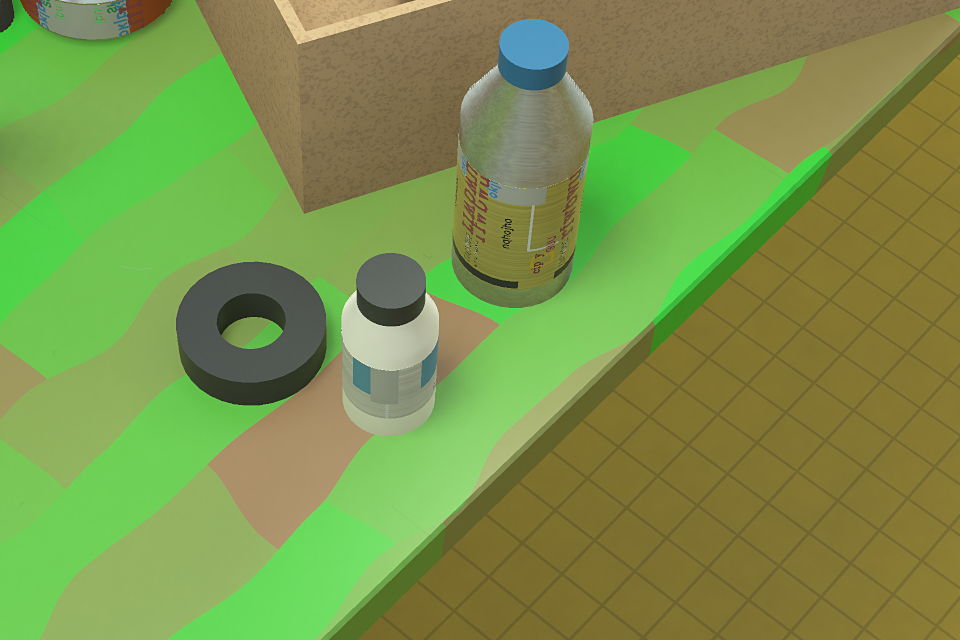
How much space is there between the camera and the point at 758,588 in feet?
5.82

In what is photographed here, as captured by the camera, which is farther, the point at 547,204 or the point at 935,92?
the point at 935,92

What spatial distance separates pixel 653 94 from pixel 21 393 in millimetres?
358

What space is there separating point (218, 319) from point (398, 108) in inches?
5.27

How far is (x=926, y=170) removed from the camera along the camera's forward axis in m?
2.08

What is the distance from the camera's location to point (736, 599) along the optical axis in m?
1.77

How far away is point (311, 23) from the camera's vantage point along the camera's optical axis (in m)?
1.04

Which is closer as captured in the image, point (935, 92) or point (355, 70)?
point (355, 70)

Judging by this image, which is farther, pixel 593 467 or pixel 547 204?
pixel 593 467

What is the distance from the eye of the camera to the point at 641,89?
39.77 inches

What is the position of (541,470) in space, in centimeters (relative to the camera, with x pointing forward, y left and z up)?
(183.7, -5.8, -14.2)

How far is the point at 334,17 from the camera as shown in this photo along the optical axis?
1.05 meters

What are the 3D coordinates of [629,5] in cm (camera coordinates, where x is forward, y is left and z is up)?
(95.2, -7.3, 15.4)

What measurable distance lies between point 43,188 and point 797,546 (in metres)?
1.01

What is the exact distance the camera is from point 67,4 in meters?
1.01

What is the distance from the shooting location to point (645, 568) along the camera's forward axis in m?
1.78

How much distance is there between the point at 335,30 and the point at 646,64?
19.0 cm
